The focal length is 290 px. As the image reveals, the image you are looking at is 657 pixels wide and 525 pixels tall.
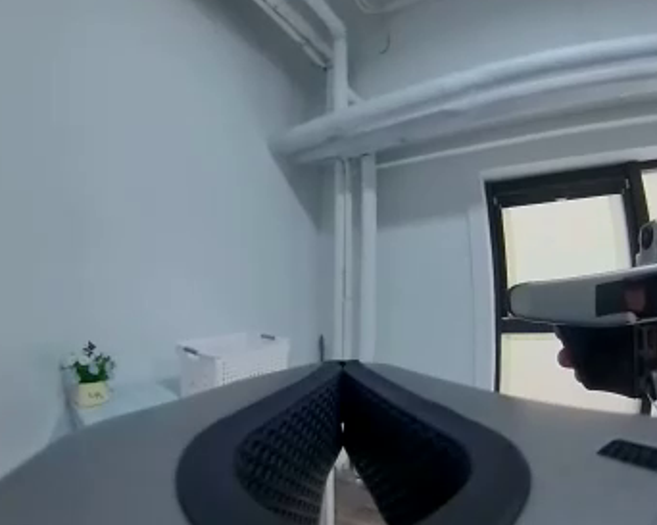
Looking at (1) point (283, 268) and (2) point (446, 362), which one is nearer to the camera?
(2) point (446, 362)

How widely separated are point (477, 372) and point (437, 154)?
51.38 inches

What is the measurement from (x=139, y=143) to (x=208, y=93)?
513 millimetres

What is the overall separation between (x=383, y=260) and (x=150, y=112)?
59.01 inches

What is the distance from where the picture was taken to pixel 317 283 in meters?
2.076

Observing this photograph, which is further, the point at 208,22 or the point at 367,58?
the point at 367,58

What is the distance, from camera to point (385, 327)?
1.758 meters

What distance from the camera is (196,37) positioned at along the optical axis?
122.3cm

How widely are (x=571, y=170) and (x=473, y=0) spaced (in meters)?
1.311

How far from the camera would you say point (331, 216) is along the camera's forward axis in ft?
6.826

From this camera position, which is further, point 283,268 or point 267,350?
point 283,268

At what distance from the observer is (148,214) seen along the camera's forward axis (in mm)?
1117

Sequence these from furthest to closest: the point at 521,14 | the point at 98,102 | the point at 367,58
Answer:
the point at 367,58, the point at 521,14, the point at 98,102

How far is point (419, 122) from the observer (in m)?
1.362

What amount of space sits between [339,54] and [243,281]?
1458 millimetres

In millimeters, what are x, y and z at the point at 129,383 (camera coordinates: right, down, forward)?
(-792, 506, 1025)

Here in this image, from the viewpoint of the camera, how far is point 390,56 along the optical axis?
5.401 feet

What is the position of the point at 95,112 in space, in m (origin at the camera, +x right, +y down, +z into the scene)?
(-0.943, -0.562, 0.882)

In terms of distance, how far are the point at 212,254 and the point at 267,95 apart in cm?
112.1

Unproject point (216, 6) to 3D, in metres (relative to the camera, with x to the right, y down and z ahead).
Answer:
(-0.710, -1.524, 1.295)

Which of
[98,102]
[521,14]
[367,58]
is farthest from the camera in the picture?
[367,58]

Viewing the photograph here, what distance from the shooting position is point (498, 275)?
63.03 inches

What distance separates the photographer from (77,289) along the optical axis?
882 millimetres
